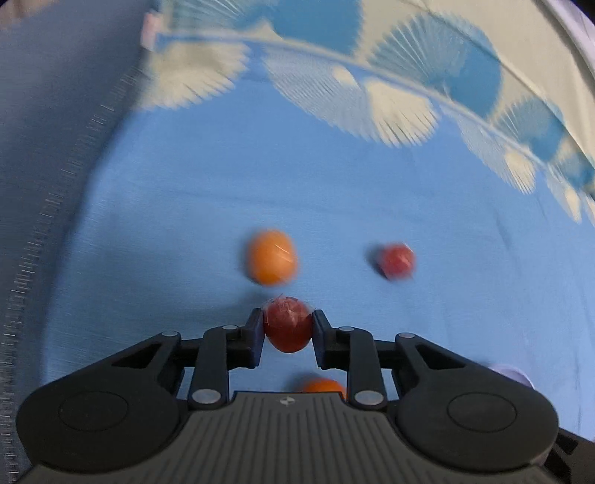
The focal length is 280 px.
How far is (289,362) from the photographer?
0.624 ft

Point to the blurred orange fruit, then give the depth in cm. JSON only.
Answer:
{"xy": [322, 385], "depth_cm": 17.6}

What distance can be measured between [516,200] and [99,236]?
56.4 cm

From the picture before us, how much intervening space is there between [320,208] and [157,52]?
309 mm

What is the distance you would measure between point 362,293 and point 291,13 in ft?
1.20

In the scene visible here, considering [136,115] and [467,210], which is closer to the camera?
[136,115]

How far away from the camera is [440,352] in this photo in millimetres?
80

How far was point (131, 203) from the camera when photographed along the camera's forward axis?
212mm

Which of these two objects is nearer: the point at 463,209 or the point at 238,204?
the point at 238,204

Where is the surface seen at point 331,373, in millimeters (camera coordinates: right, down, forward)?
(31, 94, 193)

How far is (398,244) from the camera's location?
23.1 cm

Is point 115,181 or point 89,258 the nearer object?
point 89,258

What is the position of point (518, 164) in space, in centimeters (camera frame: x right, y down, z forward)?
(46.6, -17.1, 39.7)

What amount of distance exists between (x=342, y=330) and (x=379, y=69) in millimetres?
413

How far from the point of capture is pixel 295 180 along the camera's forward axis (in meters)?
0.26

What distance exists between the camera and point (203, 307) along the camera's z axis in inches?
7.65

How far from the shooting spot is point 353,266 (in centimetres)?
23.7

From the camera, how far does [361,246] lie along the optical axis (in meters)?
0.25

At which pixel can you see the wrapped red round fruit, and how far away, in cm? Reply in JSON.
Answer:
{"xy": [397, 261], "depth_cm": 22.4}
